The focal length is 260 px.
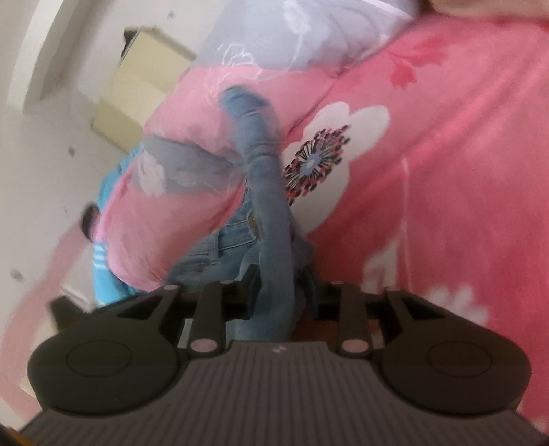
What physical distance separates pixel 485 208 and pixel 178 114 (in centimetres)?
47.4

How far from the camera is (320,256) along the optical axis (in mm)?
202

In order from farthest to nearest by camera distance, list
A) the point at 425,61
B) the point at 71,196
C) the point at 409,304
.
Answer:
the point at 71,196 → the point at 425,61 → the point at 409,304

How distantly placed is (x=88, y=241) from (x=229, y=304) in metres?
1.644

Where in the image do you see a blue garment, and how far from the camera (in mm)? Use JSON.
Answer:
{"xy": [107, 284], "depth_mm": 593}

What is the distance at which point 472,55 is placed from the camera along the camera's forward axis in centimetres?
16.6

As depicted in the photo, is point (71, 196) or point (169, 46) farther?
point (169, 46)

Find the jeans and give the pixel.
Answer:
(264, 192)

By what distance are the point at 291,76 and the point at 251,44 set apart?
0.265ft

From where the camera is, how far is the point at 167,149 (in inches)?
18.42

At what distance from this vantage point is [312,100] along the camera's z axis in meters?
0.412

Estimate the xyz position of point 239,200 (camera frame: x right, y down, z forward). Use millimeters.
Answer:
(-77, -26, 492)

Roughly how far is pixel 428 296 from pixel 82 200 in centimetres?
203.4

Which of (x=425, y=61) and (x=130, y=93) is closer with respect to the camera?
(x=425, y=61)

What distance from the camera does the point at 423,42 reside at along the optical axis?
258 mm

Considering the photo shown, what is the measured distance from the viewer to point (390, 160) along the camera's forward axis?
0.198 metres

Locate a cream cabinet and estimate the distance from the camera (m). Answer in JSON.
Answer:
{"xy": [137, 89], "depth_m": 1.767}

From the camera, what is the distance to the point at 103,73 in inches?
76.52

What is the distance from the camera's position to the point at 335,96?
1.277 feet

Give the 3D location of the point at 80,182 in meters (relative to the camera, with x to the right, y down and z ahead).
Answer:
(-1.536, -0.242, 1.536)
